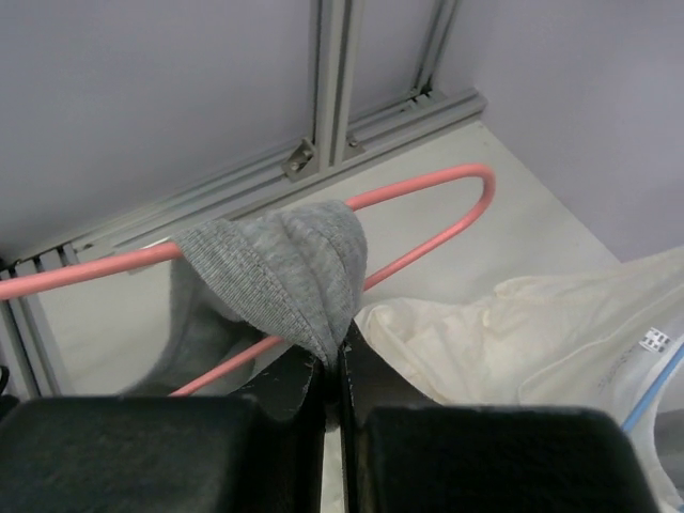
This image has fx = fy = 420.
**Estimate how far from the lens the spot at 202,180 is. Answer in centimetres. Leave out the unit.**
63.6

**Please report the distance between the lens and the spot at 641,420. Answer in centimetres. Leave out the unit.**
20.3

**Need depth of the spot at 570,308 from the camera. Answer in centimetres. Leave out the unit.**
45.1

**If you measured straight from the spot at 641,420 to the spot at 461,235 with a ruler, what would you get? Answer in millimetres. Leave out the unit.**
418

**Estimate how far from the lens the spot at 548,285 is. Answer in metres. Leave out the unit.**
0.479

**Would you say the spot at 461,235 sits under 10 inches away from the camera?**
No.

